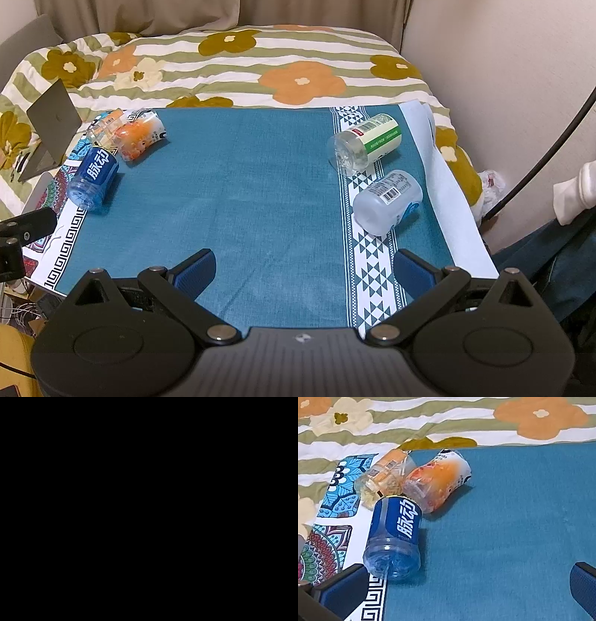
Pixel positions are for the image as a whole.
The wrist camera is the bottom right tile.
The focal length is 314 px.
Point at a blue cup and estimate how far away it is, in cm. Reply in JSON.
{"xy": [394, 535], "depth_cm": 32.2}
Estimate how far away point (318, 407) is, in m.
1.083
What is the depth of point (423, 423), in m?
0.946
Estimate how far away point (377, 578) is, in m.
0.340
